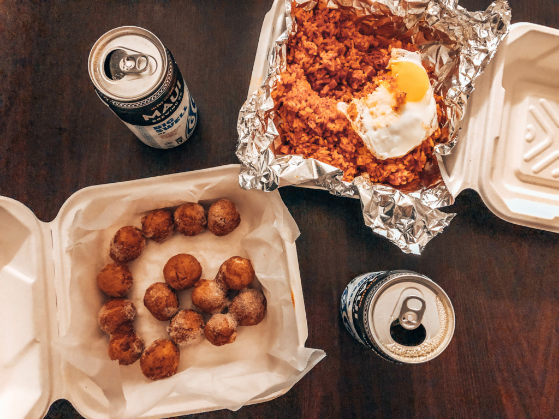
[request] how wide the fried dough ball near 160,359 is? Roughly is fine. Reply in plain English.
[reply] I'd estimate 0.03 meters.
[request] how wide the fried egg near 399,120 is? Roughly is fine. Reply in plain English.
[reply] I'd estimate 0.08 meters.
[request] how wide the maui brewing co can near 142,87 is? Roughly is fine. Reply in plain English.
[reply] I'd estimate 0.06 meters.
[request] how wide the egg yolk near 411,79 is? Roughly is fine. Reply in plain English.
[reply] I'd estimate 0.04 meters.
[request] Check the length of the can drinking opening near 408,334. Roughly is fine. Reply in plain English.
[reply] 0.03 meters.
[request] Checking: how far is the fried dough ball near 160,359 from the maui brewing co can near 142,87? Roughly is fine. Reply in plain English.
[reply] approx 0.22 meters
